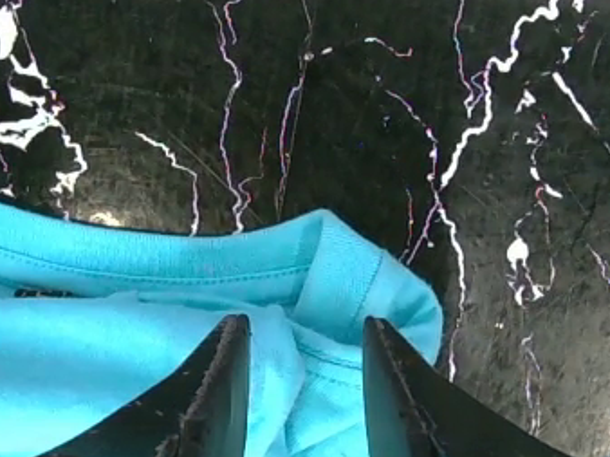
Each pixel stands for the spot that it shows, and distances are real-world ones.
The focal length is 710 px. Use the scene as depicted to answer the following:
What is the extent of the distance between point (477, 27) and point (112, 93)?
0.337 feet

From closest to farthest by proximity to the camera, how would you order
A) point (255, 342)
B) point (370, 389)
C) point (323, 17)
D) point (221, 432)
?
point (221, 432) → point (370, 389) → point (255, 342) → point (323, 17)

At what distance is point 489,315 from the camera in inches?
7.89

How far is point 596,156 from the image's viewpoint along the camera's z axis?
194 mm

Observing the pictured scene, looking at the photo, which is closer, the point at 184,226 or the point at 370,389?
the point at 370,389

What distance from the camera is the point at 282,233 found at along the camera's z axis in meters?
0.197

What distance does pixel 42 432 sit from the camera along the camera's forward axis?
167 millimetres

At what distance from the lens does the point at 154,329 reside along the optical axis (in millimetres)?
180

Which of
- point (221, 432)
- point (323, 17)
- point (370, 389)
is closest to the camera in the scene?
point (221, 432)

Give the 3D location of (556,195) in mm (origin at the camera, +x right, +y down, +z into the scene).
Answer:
(70, -9, 196)

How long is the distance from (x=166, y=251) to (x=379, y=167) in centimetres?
6.4

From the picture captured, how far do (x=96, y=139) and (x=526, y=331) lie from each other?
0.440 ft

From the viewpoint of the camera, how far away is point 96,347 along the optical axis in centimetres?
17.9

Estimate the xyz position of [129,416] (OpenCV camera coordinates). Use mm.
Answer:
(-23, 25, 92)

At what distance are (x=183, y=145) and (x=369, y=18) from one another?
2.46 inches

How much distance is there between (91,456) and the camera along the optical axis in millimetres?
77

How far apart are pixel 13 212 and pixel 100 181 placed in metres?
0.026

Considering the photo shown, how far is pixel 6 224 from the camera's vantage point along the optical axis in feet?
0.661

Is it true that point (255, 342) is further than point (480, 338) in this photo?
No

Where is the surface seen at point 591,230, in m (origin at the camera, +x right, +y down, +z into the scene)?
(0.080, 0.001, 0.196)

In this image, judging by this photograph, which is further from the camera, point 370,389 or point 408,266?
point 408,266

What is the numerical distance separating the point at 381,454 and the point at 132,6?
0.472ft

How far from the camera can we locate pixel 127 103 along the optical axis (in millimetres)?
201
